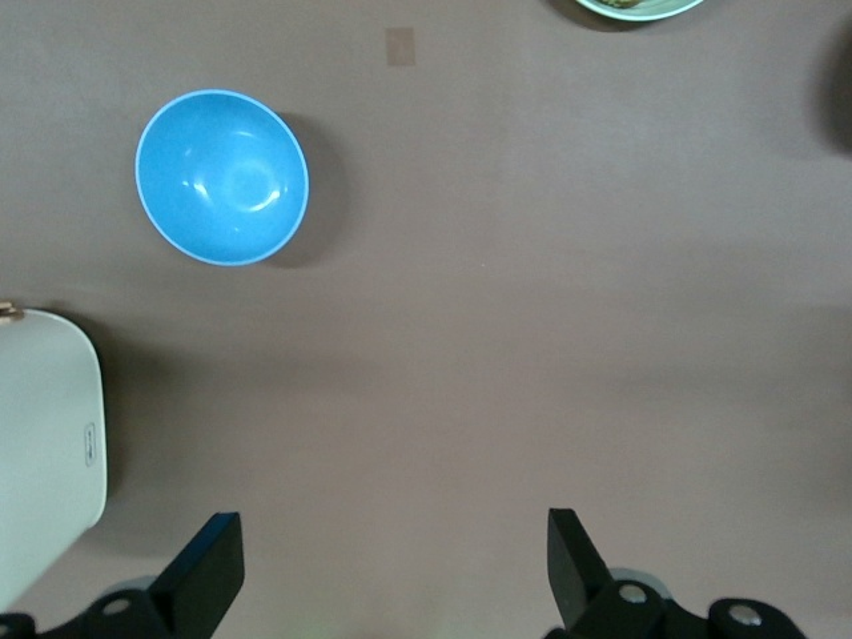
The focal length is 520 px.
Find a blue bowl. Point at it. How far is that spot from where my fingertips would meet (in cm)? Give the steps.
Where the fingertips would meet: at (397, 520), depth ≈ 16.4 cm
Blue bowl: at (220, 163), depth ≈ 44.2 cm
Forward = object depth - fingertip depth = 44.2 - 16.4 = 27.8 cm
Right of the fingertips ≈ -17.0 cm
Down from the fingertips ≈ -20.2 cm
Total distance = √(forward² + right² + down²) = √(27.8² + (-17.0)² + (-20.2)²) = 38.3 cm
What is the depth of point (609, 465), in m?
0.549
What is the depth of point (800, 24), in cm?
44.5
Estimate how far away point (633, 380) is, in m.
0.525
